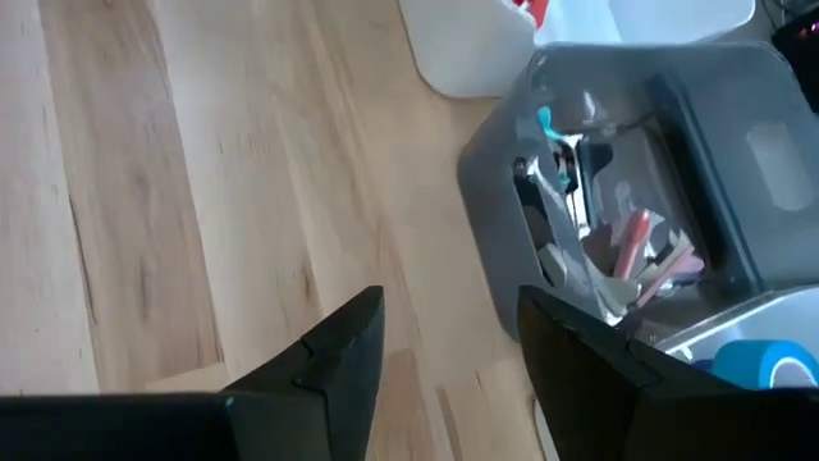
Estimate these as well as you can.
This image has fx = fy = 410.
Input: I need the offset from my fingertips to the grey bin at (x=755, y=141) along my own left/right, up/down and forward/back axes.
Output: right: 20.1 centimeters, up: 1.8 centimeters and forward: 16.4 centimeters
